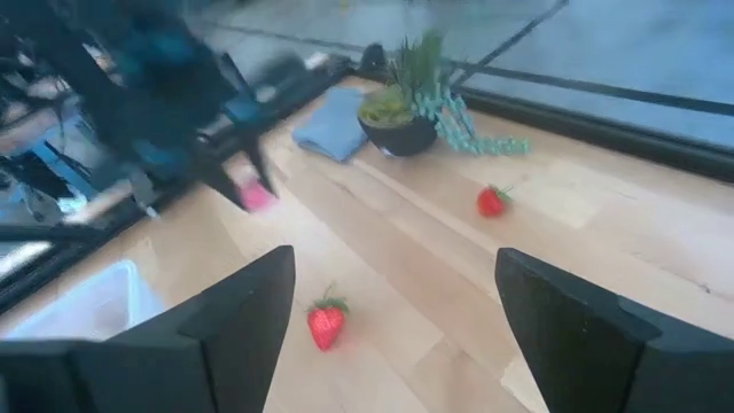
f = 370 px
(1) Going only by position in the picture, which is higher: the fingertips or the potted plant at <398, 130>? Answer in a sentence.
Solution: In the picture, the potted plant at <398, 130> appears higher than the fingertips.
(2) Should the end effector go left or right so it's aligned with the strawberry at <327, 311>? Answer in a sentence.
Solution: To grasp the strawberry at <327, 311>, the jaws have to slide left.
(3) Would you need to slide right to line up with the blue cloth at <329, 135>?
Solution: no
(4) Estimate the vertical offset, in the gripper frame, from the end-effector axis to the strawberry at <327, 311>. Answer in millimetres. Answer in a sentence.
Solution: In the end effector's frame, the vertical correction needed to align with the strawberry at <327, 311> is 139 mm down.
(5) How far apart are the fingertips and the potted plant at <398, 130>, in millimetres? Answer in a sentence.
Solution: The potted plant at <398, 130> is located 333 mm from the end effector's fingertips.
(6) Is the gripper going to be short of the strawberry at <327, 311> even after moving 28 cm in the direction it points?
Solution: no
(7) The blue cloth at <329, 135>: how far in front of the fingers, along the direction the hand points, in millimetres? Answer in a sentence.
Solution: To be level with the blue cloth at <329, 135>, the gripper must still advance 442 mm.
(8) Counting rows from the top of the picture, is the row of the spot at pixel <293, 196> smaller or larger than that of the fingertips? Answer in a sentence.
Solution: The row number is smaller for the spot at pixel <293, 196>.
